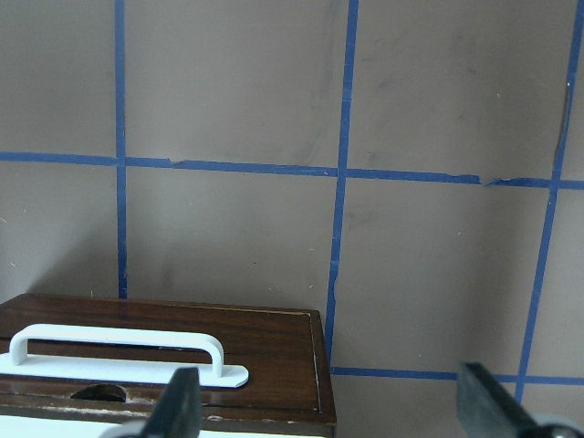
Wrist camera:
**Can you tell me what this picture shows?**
A grey surface marked with a grid of blue lines, with a dark brown wooden piece bearing a white handle at the lower left and blurry gripper fingers along the bottom edge.

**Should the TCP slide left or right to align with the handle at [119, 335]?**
Left.

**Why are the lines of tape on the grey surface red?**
The lines on the grey surface are blue, not red.

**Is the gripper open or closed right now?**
It is open.

